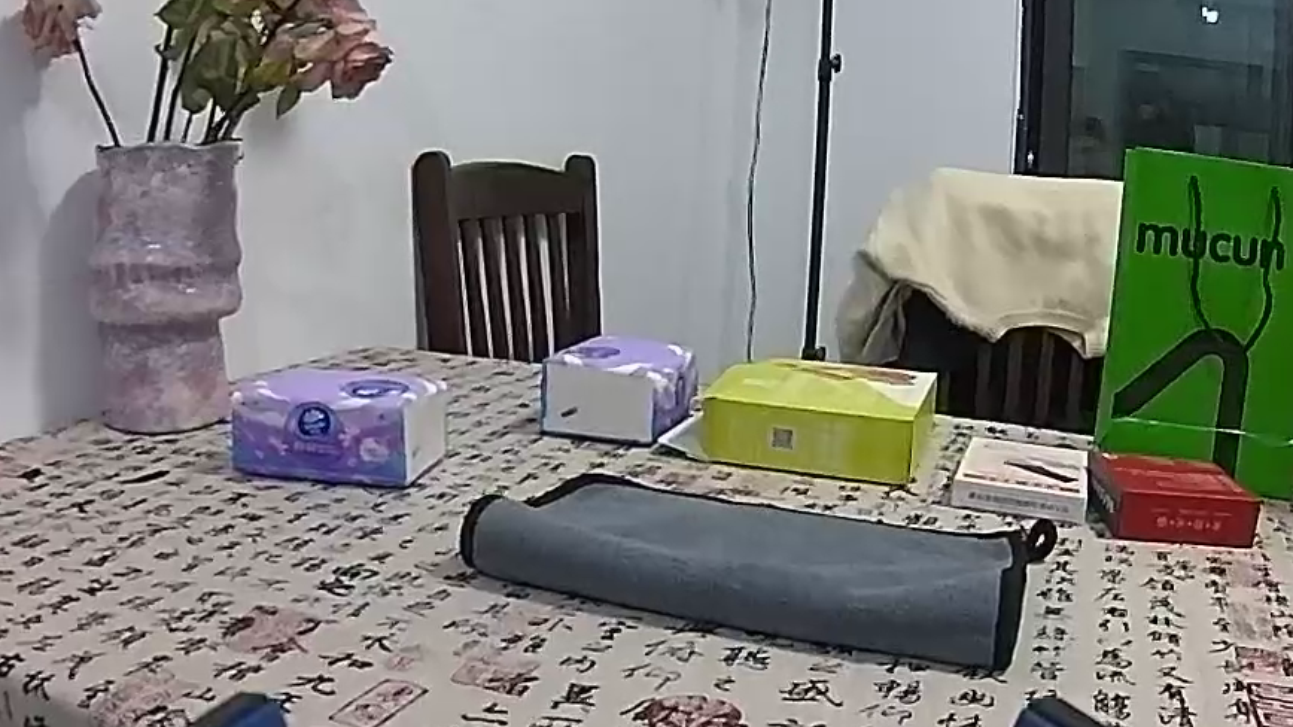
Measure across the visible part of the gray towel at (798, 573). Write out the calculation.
Physical size ≈ 29.9 cm
Edges: (463, 536), (1022, 599)
Size in the image = √((1022 − 463)² + (599 − 536)²) = 563 px
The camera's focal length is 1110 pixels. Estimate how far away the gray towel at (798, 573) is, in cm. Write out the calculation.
Distance from the camera = focal length × physical size ÷ size in the image = 1110 × 29.9 ÷ 563 = 59.0 cm
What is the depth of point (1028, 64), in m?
2.210
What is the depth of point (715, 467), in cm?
85.7
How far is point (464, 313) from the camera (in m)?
1.416
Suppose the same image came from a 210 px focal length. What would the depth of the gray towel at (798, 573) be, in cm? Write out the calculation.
Distance from the camera = focal length × physical size ÷ size in the image = 210 × 29.9 ÷ 563 = 11.2 cm
